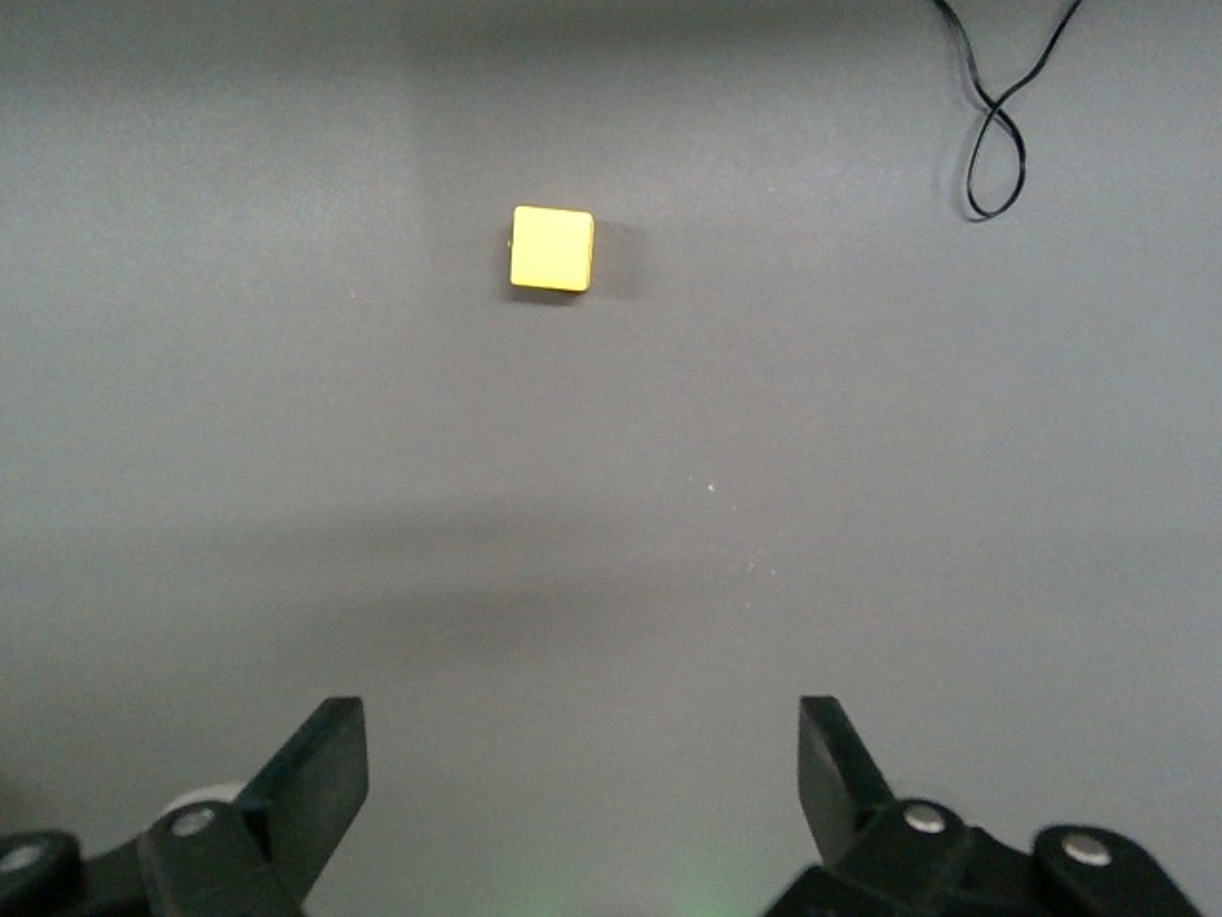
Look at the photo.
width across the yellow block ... 0.053 meters
